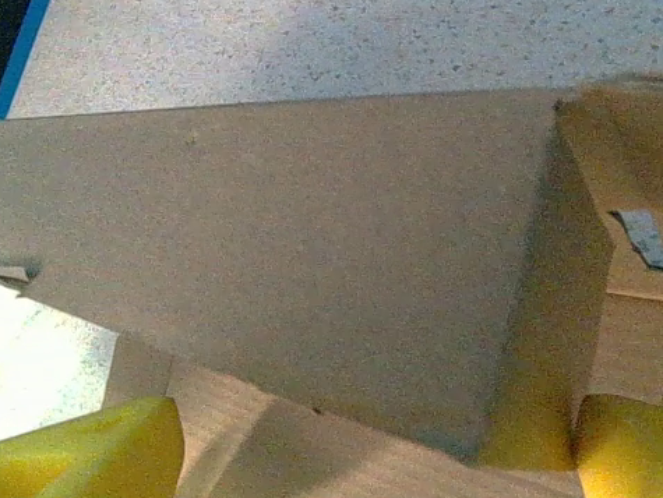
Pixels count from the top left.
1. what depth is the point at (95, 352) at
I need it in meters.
0.409 meters
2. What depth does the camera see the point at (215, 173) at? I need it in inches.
4.2 inches
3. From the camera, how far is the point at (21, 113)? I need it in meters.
0.562 meters
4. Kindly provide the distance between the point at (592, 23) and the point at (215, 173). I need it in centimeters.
19.6 centimeters
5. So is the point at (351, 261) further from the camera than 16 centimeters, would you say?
No
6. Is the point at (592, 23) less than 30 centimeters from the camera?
Yes
